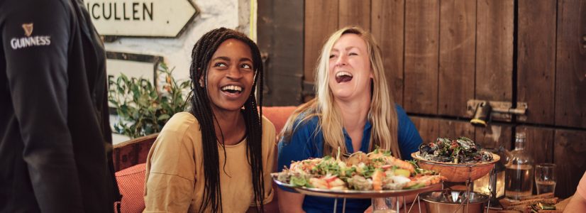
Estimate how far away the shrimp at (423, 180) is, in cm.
201.0
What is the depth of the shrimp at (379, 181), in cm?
193.5
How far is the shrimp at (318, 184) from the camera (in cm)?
194.1
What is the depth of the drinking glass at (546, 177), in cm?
314.5
